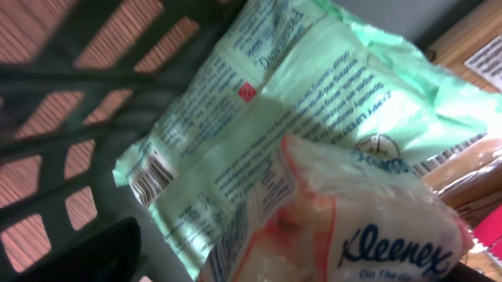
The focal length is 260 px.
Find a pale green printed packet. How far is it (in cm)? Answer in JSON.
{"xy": [307, 74], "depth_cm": 7.9}
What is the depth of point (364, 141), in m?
0.07
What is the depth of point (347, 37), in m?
0.08
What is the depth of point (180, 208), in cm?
10.3
